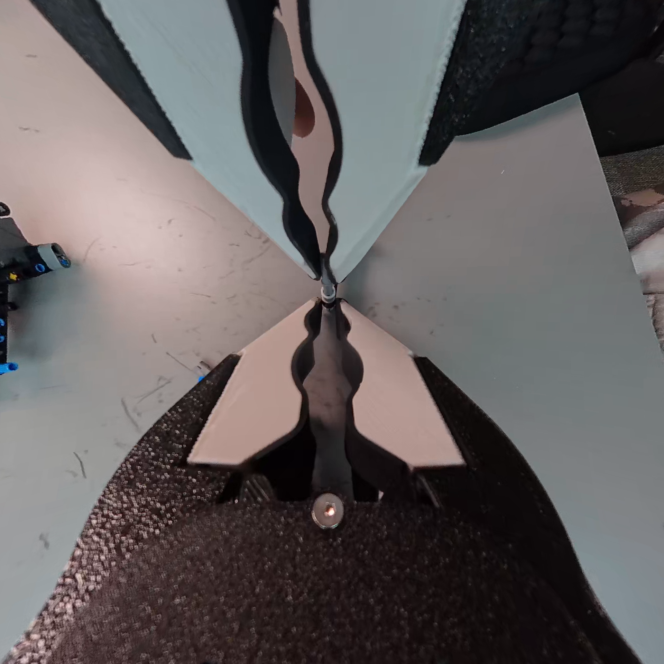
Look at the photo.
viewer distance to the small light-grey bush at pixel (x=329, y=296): 14.0 cm
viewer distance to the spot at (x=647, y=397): 13.8 cm
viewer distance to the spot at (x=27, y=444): 14.8 cm
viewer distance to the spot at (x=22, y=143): 19.9 cm
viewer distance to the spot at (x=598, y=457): 13.3 cm
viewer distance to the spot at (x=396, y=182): 7.0 cm
